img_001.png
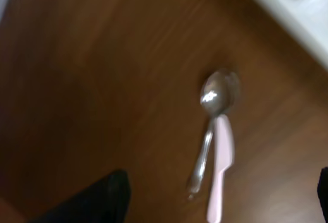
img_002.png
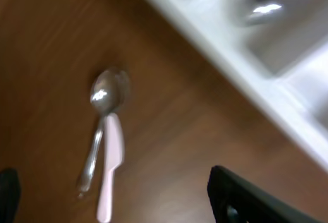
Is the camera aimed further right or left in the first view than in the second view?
left
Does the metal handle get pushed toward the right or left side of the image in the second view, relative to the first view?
left
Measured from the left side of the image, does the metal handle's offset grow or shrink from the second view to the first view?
grow
